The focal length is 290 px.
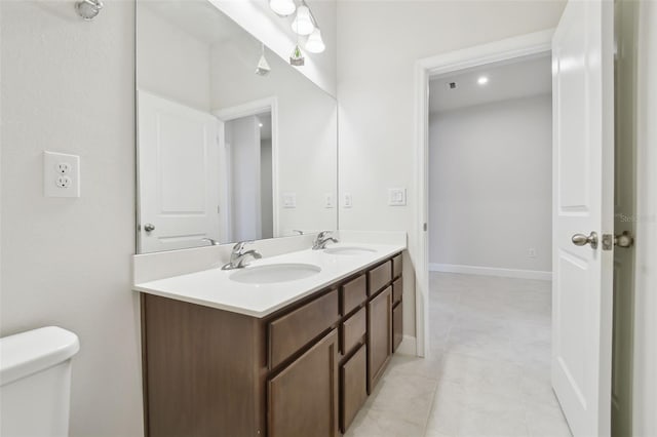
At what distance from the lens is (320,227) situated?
211 centimetres

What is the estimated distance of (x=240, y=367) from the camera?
790 mm

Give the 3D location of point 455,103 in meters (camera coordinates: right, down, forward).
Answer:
(1.84, -1.68, 4.27)

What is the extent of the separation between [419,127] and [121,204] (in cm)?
173

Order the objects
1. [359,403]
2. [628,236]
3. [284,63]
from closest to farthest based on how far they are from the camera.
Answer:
[628,236], [359,403], [284,63]

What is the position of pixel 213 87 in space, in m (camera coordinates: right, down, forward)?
(-0.50, -0.57, 1.28)

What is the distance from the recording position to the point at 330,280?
103 cm

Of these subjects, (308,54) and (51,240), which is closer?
(51,240)

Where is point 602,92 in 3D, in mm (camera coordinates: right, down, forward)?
(917, -421, 984)

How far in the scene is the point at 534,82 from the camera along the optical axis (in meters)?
3.60

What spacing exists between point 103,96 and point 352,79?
1712mm

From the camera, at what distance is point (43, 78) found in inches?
30.7

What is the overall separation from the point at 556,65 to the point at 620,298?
3.81 feet

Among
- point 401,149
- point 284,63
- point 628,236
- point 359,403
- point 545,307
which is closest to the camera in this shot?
point 628,236

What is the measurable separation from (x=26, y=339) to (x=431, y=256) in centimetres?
480

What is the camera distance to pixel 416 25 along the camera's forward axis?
6.56 ft

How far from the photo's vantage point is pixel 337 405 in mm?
1130

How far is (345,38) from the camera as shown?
7.34 feet

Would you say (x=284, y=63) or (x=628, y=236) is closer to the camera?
(x=628, y=236)

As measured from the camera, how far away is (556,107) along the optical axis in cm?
152

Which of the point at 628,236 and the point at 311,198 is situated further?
the point at 311,198

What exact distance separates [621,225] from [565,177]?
1.15ft

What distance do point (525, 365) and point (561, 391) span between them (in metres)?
0.45
